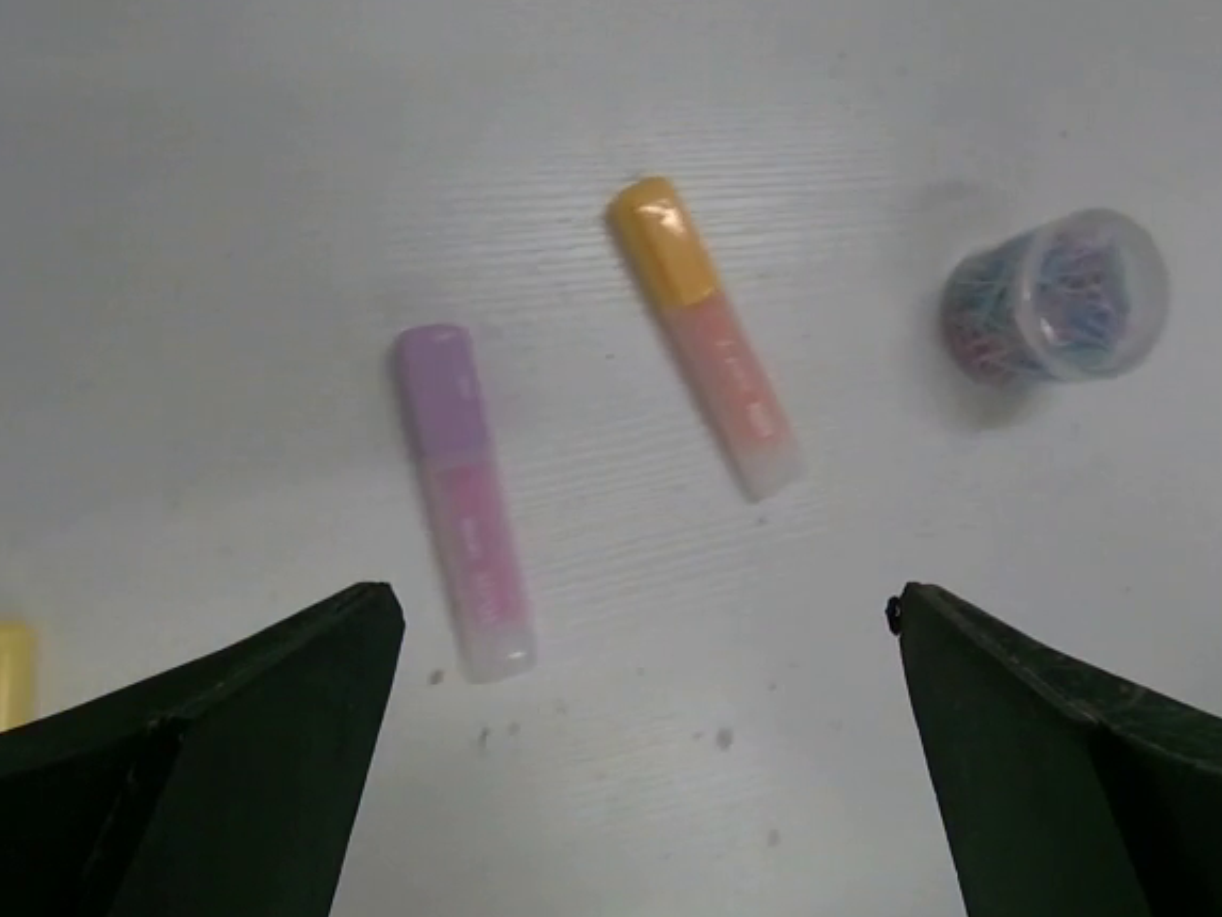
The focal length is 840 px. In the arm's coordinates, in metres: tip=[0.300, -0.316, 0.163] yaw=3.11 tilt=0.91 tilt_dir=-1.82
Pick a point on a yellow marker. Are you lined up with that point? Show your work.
Yellow marker: pixel (13, 640)
Where the gripper would land if lowered straight down: (550, 551)
Offset right in the image ≈ -0.160 m
Offset up in the image ≈ -0.022 m
Image right, in the arm's axes = (cos(yaw), sin(yaw)) = (cos(3.11), sin(3.11)) = (-1.000, 0.032)
Image up, in the arm's axes = (-sin(yaw), cos(yaw)) = (-0.032, -1.000)
Move = offset right × image right + offset up × image up = -0.160 × (-1.000, 0.032) + (-0.022) × (-0.032, -1.000) = (0.161, 0.017) m
New position = tip + move = (0.300, -0.316) + (0.161, 0.017) = (0.461, -0.299) m
Distance to move = √(0.161² + 0.017²) = 0.162 m
Lined up (within 0.02 m)? 0.162 ≥ 0.02, so no
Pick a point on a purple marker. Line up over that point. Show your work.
Purple marker: pixel (444, 406)
Where the gripper would land if lowered straight down: (550, 551)
Offset right in the image ≈ -0.036 m
Offset up in the image ≈ 0.049 m
Image right, in the arm's axes = (cos(yaw), sin(yaw)) = (cos(3.11), sin(3.11)) = (-1.000, 0.032)
Image up, in the arm's axes = (-sin(yaw), cos(yaw)) = (-0.032, -1.000)
Move = offset right × image right + offset up × image up = -0.036 × (-1.000, 0.032) + 0.049 × (-0.032, -1.000) = (0.034, -0.050) m
New position = tip + move = (0.300, -0.316) + (0.034, -0.050) = (0.334, -0.366) m
Distance to move = √(0.034² + (-0.050)²) = 0.060 m
Lined up before the move (within 0.02 m)? 0.060 ≥ 0.02, so no
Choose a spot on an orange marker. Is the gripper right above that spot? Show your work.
Orange marker: pixel (653, 220)
Where the gripper would land if lowered straight down: (550, 551)
Offset right in the image ≈ 0.033 m
Offset up in the image ≈ 0.111 m
Image right, in the arm's axes = (cos(yaw), sin(yaw)) = (cos(3.11), sin(3.11)) = (-1.000, 0.032)
Image up, in the arm's axes = (-sin(yaw), cos(yaw)) = (-0.032, -1.000)
Move = offset right × image right + offset up × image up = 0.033 × (-1.000, 0.032) + 0.111 × (-0.032, -1.000) = (-0.037, -0.110) m
New position = tip + move = (0.300, -0.316) + (-0.037, -0.110) = (0.263, -0.426) m
Distance to move = √((-0.037)² + (-0.110)²) = 0.116 m
Lined up (within 0.02 m)? 0.116 ≥ 0.02, so no
